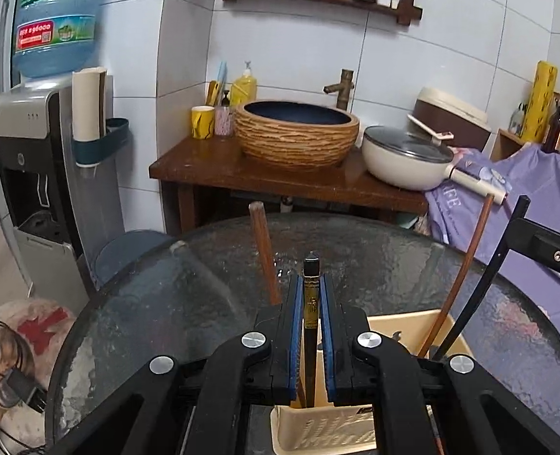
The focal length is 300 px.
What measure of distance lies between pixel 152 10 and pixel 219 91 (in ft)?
1.505

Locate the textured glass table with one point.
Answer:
(167, 306)

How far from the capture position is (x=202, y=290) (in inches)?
16.94

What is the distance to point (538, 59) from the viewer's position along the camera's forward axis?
80.0 centimetres

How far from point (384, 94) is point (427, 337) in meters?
1.062

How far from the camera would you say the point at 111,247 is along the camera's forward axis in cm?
86.3

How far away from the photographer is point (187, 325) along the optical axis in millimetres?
372

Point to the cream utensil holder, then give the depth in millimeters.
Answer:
(328,438), 194 millimeters

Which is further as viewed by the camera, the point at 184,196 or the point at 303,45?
the point at 303,45

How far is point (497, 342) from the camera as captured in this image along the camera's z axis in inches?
13.93

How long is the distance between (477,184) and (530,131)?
560 millimetres

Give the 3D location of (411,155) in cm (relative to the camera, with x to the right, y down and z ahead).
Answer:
(34.2, -18.5, 71.1)

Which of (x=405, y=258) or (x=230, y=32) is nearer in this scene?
(x=405, y=258)

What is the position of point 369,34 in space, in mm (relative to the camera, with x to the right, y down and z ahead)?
(322, -723, 916)

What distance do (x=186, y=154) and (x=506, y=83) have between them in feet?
4.364

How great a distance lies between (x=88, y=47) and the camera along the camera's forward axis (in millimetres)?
589

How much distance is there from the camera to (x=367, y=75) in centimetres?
100.3

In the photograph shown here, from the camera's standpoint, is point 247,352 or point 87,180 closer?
point 247,352

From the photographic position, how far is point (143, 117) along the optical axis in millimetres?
774

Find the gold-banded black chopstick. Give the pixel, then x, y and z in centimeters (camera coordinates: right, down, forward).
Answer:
(312, 301), at (1.2, 3.0, 11.7)
